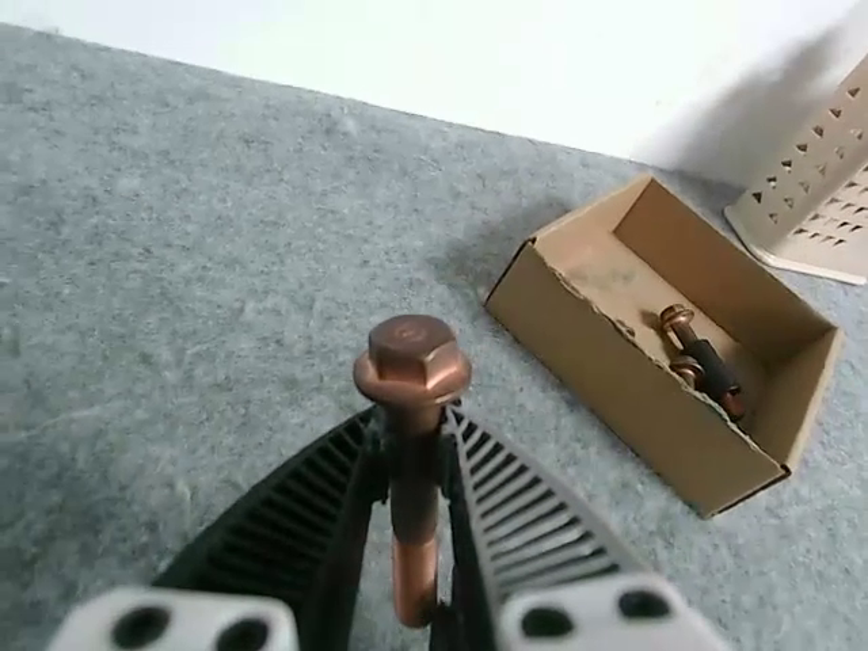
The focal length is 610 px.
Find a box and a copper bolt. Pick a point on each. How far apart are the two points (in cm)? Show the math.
Box: at (579, 326), depth ≈ 29.1 cm
Copper bolt: at (414, 369), depth ≈ 10.3 cm
Gap across the image ≈ 7.3 cm
Depth gap = 29.1 - 10.3 = 18.8 cm
Straight-line distance = √(gap across the image² + depth gap²) = √(7.3² + 18.8²) = 20.2 cm
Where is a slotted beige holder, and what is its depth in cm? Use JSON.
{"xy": [800, 217], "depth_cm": 47.6}
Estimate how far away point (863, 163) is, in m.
0.433
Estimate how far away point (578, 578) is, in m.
0.079
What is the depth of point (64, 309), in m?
0.229
